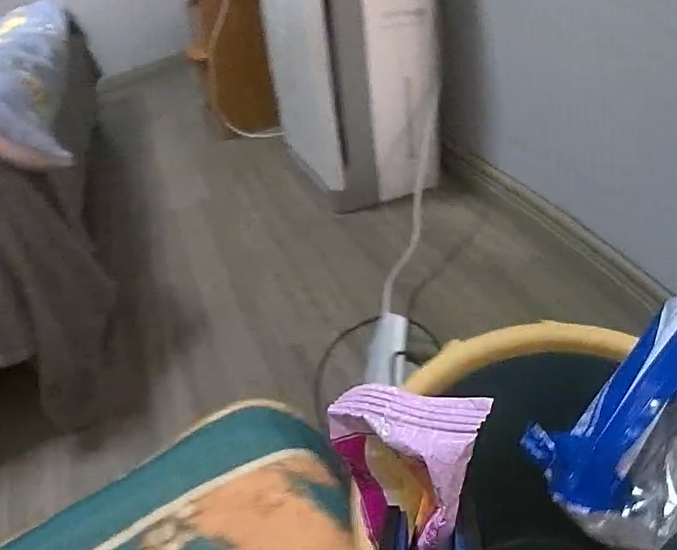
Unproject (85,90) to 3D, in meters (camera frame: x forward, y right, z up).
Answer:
(1.608, -0.886, 0.673)

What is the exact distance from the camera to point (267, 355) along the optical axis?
0.759 m

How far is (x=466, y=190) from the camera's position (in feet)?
3.512

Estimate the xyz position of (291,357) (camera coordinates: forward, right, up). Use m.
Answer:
(0.748, -0.068, -0.116)

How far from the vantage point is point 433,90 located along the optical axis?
38.31 inches

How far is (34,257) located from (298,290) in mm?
430

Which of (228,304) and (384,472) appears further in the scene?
(228,304)

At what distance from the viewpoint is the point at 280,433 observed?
1.162 ft

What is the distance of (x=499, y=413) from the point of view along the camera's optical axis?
1.169 ft

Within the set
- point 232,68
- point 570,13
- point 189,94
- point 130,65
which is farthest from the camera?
point 130,65

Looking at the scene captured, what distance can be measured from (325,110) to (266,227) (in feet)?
0.867

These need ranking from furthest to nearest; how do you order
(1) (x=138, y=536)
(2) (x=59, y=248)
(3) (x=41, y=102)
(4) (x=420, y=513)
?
(3) (x=41, y=102) > (2) (x=59, y=248) > (1) (x=138, y=536) > (4) (x=420, y=513)

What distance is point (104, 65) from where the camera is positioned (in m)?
2.683

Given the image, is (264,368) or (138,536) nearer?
(138,536)

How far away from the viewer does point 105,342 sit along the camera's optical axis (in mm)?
857

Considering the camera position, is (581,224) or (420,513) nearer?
(420,513)

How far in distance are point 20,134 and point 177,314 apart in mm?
412

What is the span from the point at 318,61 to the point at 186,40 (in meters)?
2.347

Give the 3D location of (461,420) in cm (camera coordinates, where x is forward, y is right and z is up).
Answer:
(11.0, 2.7, -3.2)

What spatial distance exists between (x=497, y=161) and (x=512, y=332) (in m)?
0.697

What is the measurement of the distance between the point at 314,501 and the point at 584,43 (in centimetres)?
68.9

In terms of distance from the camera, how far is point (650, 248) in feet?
2.149

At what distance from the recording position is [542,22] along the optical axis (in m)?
0.713
